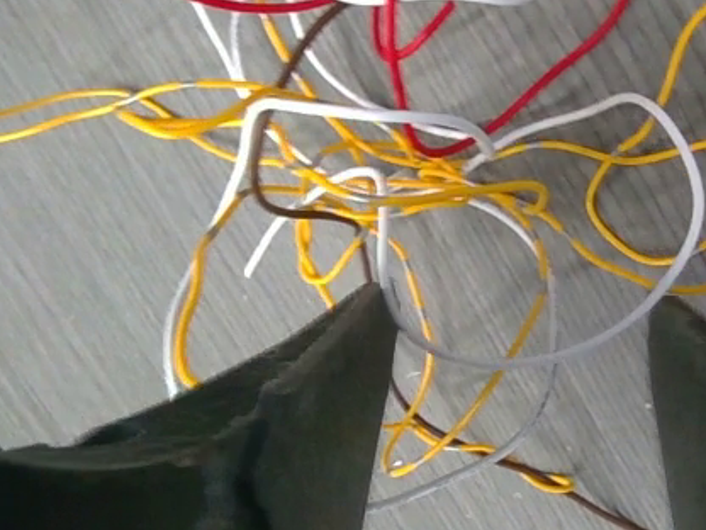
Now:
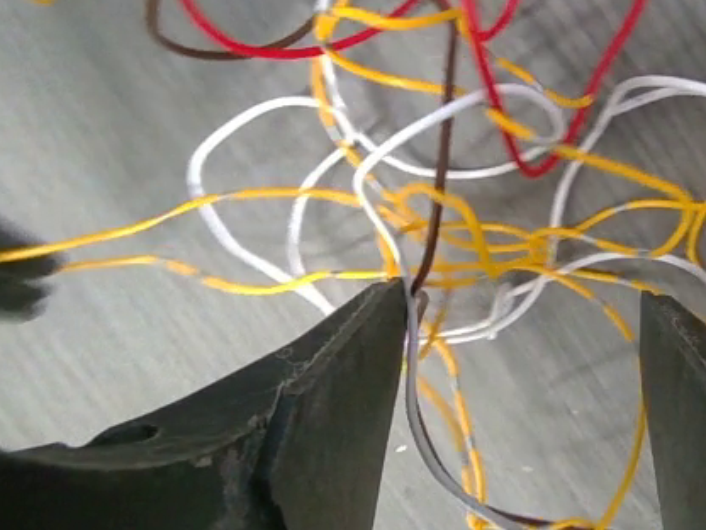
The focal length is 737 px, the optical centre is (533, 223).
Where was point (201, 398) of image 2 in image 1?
on the gripper
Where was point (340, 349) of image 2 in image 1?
on the gripper
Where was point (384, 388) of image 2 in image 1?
on the gripper
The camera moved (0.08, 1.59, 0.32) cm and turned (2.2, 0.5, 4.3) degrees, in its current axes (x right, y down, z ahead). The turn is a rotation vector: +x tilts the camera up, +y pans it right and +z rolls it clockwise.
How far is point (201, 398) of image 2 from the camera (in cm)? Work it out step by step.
Same point in image 1: it moves with the camera, so can't triangulate
Depth by eye ≈ 9.0 cm
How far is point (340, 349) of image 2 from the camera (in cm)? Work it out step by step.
Same point in image 1: it moves with the camera, so can't triangulate
Depth by eye ≈ 10.6 cm
